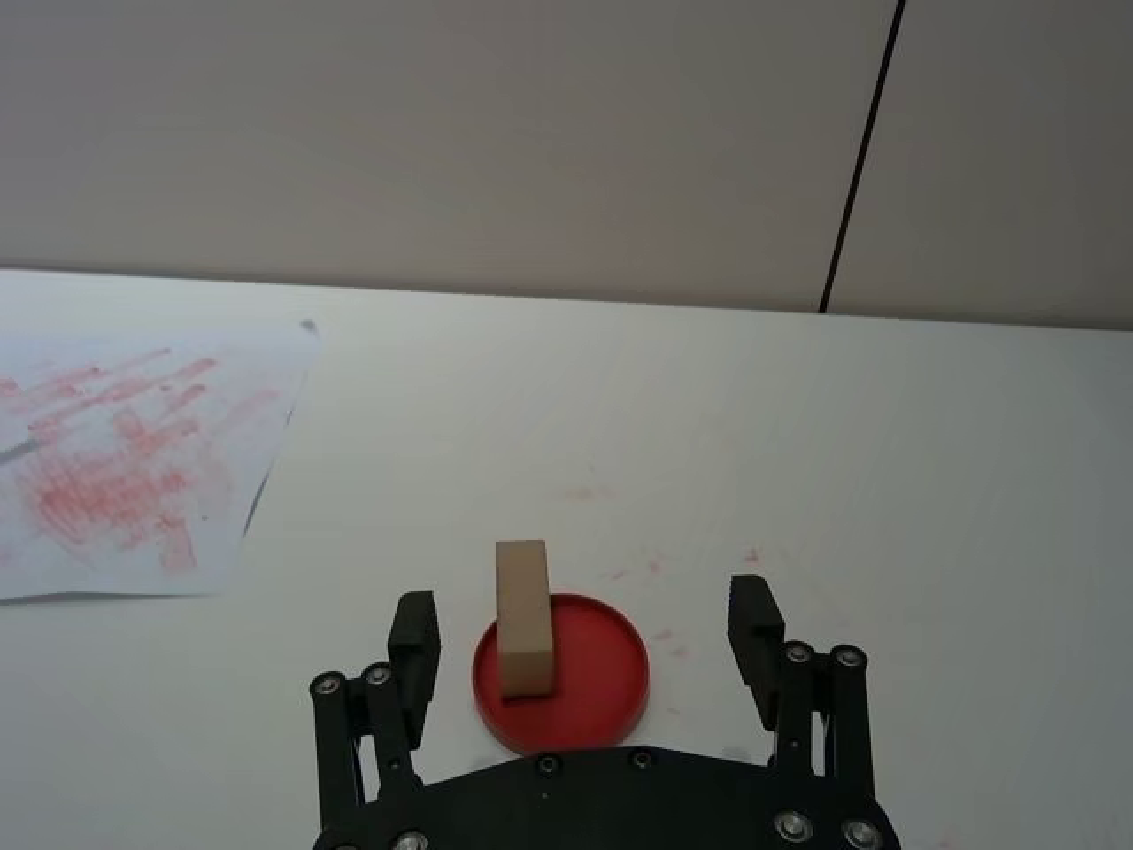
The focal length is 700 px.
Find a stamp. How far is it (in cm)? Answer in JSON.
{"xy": [523, 617], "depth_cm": 26.0}
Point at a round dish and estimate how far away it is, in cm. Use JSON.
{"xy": [611, 687], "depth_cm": 26.9}
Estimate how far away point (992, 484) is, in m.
0.35
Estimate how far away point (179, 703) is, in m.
0.27
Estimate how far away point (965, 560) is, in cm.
31.8
